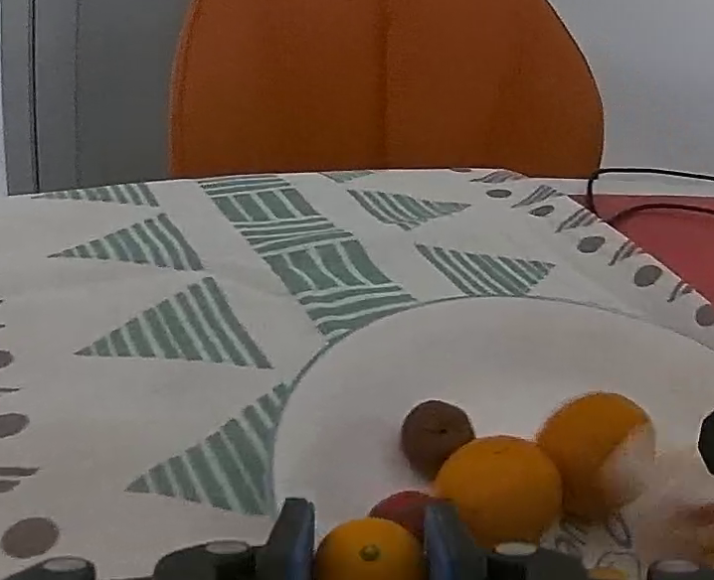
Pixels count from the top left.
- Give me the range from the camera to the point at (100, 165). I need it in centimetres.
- around 160.9 cm
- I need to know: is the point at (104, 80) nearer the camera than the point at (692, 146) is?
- nope
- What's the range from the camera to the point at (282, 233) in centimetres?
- around 40.1 cm
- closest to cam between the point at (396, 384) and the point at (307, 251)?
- the point at (396, 384)
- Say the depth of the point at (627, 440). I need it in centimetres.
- around 22.2 cm
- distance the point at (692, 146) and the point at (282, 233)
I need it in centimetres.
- around 80.3 cm
